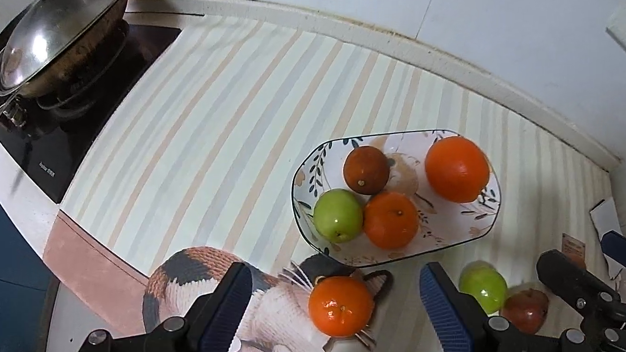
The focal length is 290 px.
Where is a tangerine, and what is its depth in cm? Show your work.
Position in the image: (391, 220)
Edges: (391, 191), (391, 250)
Size in the image = 250 - 191 = 59 px
Real size ~ 6.3 cm
Distance = focal length * real size / size in the image = 290 * 6.3 / 59 = 31.0 cm
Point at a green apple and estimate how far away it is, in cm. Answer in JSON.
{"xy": [338, 216], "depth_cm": 28.4}
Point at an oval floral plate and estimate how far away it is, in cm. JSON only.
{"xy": [304, 171], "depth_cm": 33.5}
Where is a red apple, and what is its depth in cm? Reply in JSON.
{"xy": [525, 309], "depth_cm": 26.4}
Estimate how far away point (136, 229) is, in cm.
30.8
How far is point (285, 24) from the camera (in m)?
0.466
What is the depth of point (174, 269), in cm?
29.7
